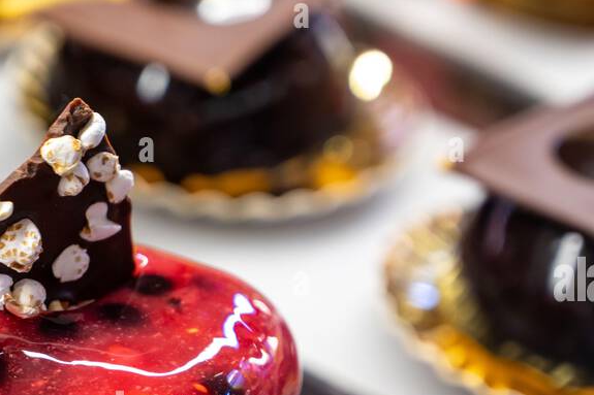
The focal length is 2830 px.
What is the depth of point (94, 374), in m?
0.434
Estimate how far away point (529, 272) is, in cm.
53.7
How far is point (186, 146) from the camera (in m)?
0.601
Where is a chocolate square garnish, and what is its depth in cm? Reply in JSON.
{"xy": [158, 18], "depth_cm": 58.8}
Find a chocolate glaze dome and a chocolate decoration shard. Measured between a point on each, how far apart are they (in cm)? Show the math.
Chocolate glaze dome: pixel (228, 111), depth: about 60.0 cm
Chocolate decoration shard: pixel (58, 223), depth: about 43.8 cm
Difference in the image plane: about 4.9 cm
Depth difference = 60.0 - 43.8 = 16.2 cm
Total distance = sqrt(difference in the image plane^2 + depth difference^2) = sqrt(4.9^2 + 16.2^2) = 16.9 cm
